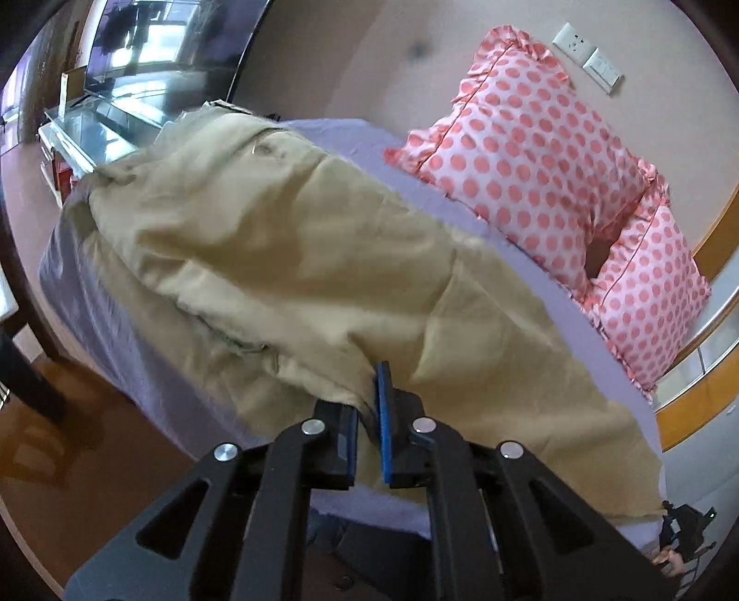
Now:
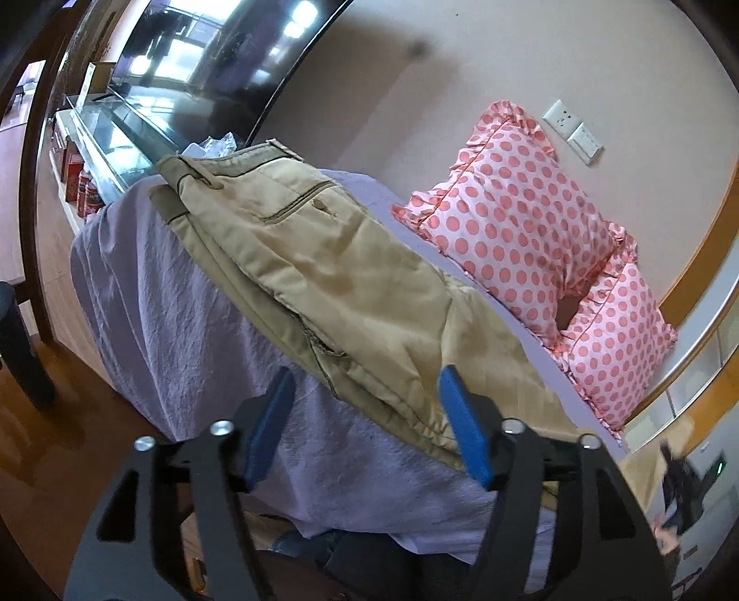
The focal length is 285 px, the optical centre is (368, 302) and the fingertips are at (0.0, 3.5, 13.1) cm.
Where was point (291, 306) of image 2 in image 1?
[188, 308]
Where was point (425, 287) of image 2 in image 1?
[409, 248]
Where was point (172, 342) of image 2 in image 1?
[126, 357]
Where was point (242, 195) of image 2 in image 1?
[160, 180]
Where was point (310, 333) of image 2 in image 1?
[218, 332]
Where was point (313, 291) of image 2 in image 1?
[216, 282]
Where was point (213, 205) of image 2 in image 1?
[112, 214]
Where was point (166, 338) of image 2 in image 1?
[120, 354]
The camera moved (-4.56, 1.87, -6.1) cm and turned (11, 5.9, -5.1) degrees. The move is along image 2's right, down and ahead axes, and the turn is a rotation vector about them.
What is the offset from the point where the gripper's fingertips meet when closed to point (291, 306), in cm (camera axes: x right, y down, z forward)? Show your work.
In image 1: (188, 308)
Lens distortion: too large to triangulate
Depth ≈ 14.4 cm
Right of the camera = (x - centre x) · depth / focal length = (291 - 368) · 14.4 / 285 = -3.9 cm
Down from the camera = (y - centre y) · depth / focal length = (306 - 302) · 14.4 / 285 = 0.2 cm
From the fingertips = (right, down, depth) - fingertips = (-3.9, 0.2, 14.4) - (0.0, 3.5, 13.1) = (-3.9, -3.3, 1.3) cm
Between the fingers? no
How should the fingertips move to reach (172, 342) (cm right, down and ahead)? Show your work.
In image 1: (126, 357)
Lens distortion: too large to triangulate
Depth ≈ 18.3 cm
Right of the camera ≈ -15.3 cm
Down from the camera ≈ 3.2 cm
From the fingertips = (right, down, depth) - fingertips = (-15.3, 3.2, 18.3) - (0.0, 3.5, 13.1) = (-15.3, -0.3, 5.2) cm
Between the fingers? no
